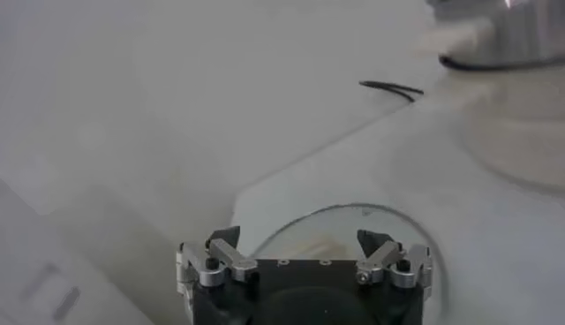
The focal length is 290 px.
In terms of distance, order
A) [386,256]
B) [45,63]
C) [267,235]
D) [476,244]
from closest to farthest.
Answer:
[386,256] < [476,244] < [267,235] < [45,63]

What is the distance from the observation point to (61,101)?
589 mm

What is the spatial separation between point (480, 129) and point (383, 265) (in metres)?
0.282

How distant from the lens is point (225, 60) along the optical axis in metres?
0.579

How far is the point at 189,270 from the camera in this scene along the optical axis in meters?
0.167

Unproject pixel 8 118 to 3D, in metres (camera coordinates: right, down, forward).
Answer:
(-0.569, -0.093, 0.594)

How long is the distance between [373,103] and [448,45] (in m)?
0.376

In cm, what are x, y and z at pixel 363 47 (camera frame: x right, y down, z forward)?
(16.2, -23.7, 59.0)

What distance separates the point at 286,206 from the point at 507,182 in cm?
32.9

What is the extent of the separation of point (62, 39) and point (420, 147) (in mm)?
688

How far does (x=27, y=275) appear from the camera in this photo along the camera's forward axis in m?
0.460

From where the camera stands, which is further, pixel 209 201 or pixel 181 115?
pixel 209 201

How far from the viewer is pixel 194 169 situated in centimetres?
66.7

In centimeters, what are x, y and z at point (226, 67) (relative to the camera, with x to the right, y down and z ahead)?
(-11.6, -19.4, 58.5)

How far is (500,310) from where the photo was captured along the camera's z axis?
245mm

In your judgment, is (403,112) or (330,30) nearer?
(330,30)

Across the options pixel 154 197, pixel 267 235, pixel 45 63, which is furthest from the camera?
pixel 154 197

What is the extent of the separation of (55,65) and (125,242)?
16.73 inches

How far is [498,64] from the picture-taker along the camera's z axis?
27.7 cm

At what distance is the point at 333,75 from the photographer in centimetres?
60.9

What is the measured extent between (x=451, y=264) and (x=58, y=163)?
76.1cm

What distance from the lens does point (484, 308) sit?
0.824 ft

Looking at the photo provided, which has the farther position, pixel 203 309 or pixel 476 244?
pixel 476 244
